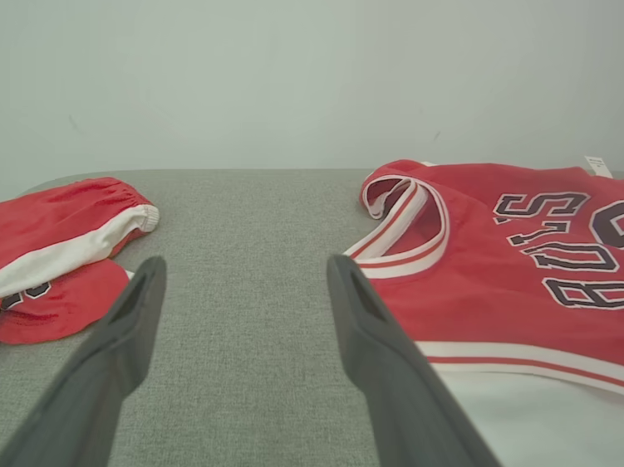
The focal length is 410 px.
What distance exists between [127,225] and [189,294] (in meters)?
0.091

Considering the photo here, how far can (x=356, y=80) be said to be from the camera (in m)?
0.632

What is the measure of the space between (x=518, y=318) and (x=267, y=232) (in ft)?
0.619

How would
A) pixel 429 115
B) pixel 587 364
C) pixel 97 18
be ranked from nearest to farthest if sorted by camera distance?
pixel 587 364
pixel 97 18
pixel 429 115

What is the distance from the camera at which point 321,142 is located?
0.667 m

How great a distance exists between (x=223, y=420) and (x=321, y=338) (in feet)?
0.256

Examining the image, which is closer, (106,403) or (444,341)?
(106,403)

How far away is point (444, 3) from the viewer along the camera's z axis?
60.4 centimetres

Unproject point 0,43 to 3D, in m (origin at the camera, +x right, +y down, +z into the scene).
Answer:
(-0.453, -0.284, 0.527)

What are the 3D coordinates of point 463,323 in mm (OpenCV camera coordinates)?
(88, 54, 251)

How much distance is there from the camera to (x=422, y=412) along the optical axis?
2.74 inches

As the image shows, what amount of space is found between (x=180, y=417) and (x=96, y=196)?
22.4cm

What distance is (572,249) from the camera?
32.6cm

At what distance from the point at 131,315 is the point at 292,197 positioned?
33.7 cm

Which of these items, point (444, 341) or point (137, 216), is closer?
point (444, 341)

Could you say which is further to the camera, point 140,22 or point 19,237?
point 140,22

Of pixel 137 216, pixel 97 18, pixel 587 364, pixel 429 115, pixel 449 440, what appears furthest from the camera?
pixel 429 115

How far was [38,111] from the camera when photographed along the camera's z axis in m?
0.576

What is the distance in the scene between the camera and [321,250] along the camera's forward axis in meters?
0.326

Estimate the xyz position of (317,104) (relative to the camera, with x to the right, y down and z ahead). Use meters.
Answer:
(0.007, -0.198, 0.639)

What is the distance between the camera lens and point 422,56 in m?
0.631

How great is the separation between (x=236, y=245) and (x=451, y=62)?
1.597ft

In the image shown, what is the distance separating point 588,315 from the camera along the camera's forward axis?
0.268 metres
